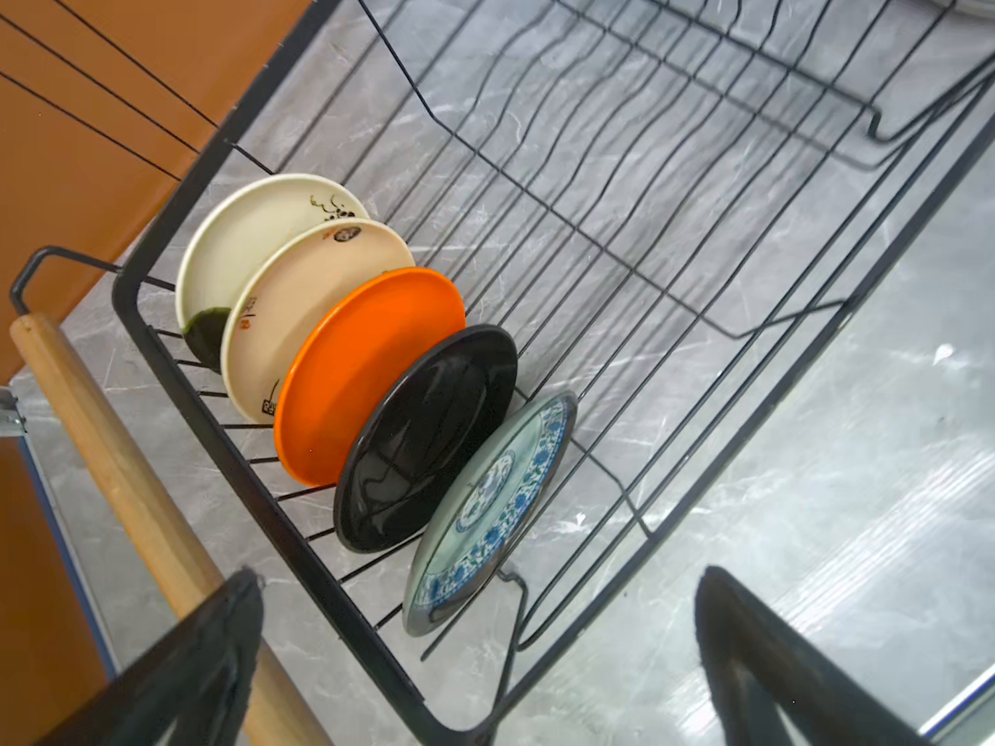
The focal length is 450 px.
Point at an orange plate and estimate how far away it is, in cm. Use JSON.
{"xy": [404, 310], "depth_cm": 28.3}
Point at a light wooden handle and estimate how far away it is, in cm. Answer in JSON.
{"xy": [280, 719], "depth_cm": 15.4}
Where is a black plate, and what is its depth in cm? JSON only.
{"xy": [440, 412], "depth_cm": 26.1}
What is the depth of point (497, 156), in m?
0.388
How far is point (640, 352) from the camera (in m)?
0.329
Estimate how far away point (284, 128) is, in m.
0.464
